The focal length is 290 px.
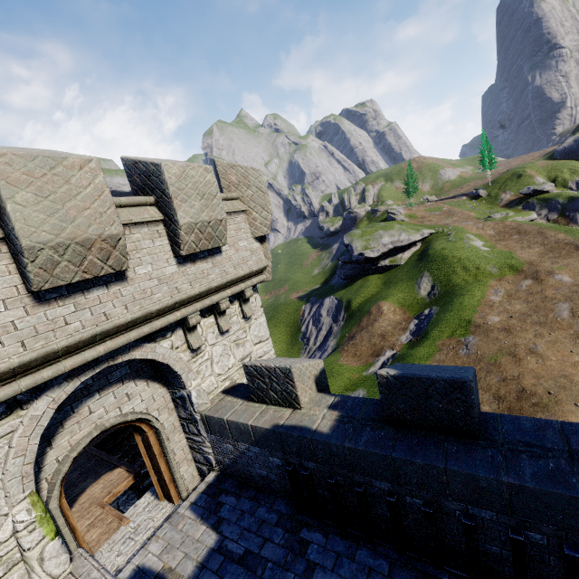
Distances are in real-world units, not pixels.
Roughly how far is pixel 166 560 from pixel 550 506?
616cm

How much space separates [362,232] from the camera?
47.5 m

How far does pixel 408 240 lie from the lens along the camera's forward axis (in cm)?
4375

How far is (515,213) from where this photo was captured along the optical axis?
43469 millimetres

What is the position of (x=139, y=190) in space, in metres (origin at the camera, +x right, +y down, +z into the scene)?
(-3.14, -2.07, 6.06)

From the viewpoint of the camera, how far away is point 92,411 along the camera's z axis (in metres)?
5.69

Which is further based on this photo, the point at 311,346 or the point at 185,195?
the point at 311,346

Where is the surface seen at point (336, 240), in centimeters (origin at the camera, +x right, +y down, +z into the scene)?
(1208, -1278, 7506)

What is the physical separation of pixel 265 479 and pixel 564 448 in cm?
514

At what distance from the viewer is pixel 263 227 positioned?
836 cm

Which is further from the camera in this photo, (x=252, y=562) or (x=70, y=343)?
(x=252, y=562)

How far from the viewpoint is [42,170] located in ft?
13.0

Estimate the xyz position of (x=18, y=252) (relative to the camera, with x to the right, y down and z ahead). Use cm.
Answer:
(-359, -48, 383)

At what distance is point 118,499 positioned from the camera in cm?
1252

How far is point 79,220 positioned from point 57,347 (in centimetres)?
191

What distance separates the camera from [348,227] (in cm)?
7050

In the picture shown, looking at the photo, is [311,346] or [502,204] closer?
[311,346]

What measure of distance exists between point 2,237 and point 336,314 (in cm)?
4308

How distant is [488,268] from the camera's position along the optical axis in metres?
32.9

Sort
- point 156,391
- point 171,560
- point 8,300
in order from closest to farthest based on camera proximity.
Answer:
point 8,300
point 171,560
point 156,391

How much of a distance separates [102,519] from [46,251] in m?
7.05

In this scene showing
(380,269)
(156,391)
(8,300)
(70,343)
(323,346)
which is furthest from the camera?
(380,269)

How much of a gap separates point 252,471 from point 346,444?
2.76 metres
